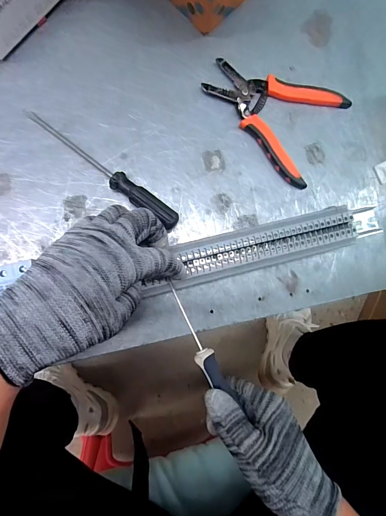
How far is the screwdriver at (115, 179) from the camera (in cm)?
33.3
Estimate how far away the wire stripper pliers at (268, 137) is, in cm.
36.1
